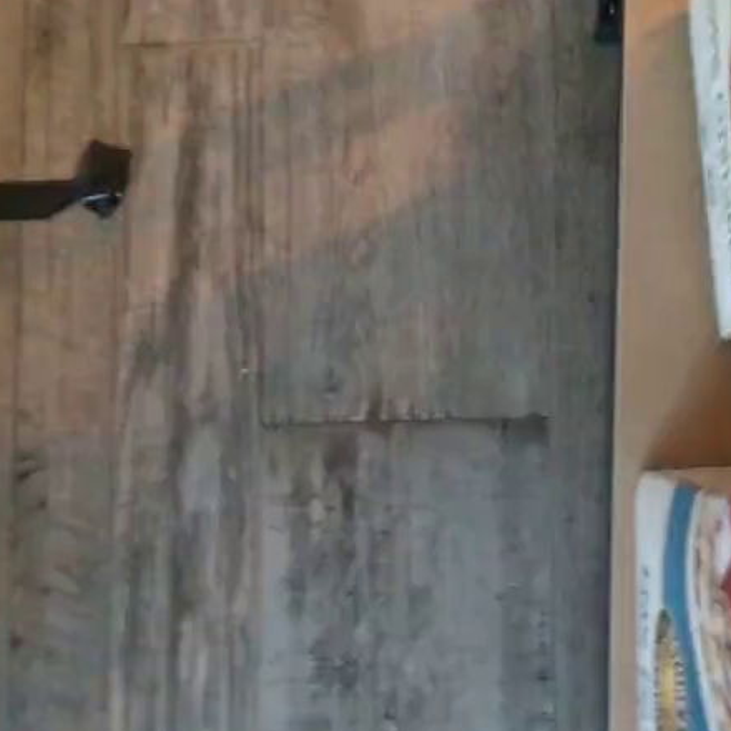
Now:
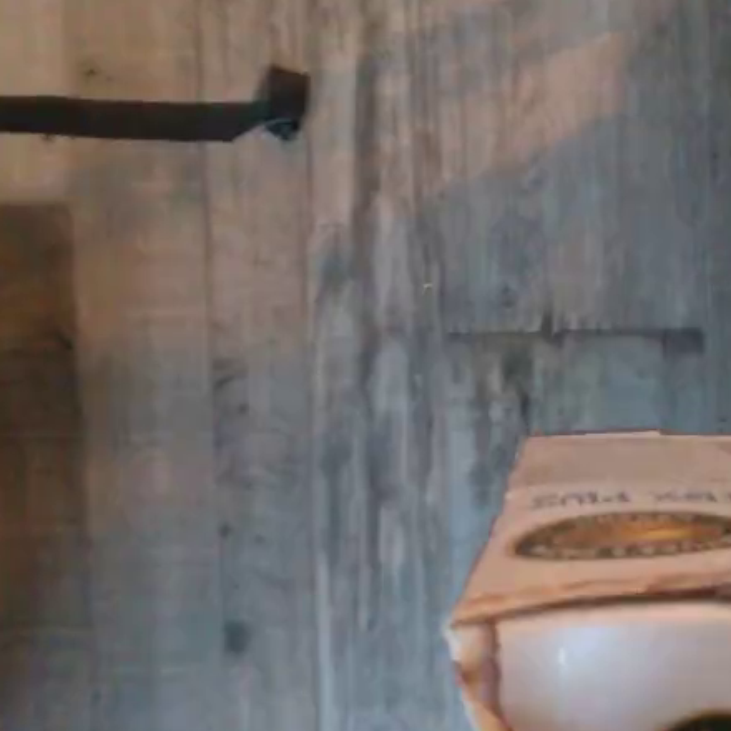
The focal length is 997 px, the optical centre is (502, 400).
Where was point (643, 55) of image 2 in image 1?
[482, 124]
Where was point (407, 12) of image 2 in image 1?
[234, 84]
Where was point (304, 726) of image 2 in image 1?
out of view
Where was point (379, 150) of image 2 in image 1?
[199, 225]
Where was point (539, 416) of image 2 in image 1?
[363, 514]
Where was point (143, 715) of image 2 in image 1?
out of view
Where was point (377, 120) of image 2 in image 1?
[198, 194]
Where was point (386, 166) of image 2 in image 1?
[205, 242]
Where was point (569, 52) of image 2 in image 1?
[402, 121]
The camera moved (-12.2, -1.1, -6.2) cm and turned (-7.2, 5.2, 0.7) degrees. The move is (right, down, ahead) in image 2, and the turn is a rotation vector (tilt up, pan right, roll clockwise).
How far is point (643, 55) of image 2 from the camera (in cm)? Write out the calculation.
Same point in image 1: (482, 124)
Lens distortion: small
Corrected for the turn = (482, 124) rotated by (7.2, -5.2, -0.7) degrees = (384, -18)
Shift in x = 384 - 643 = -259 px
Pixels from centre = 384 - 502 = -118 px
Depth = (focal length * move right - pixels from centre * move ahead) / shift = (997 * (-12.2) - (-118) * (-6.2)) / (-259) = (-12163.4 - 731.6) / (-259) = -12895 / (-259) = 49.8 cm
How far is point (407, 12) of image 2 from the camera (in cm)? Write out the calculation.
Same point in image 1: (234, 84)
Lens distortion: small
Corrected for the turn = (234, 84) rotated by (7.2, -5.2, -0.7) degrees = (113, -69)
Shift in x = 113 - 407 = -294 px
Pixels from centre = 113 - 502 = -389 px
Depth = (focal length * move right - pixels from centre * move ahead) / shift = (997 * (-12.2) - (-389) * (-6.2)) / (-294) = (-12163.4 - 2411.8) / (-294) = -14575.2 / (-294) = 49.6 cm
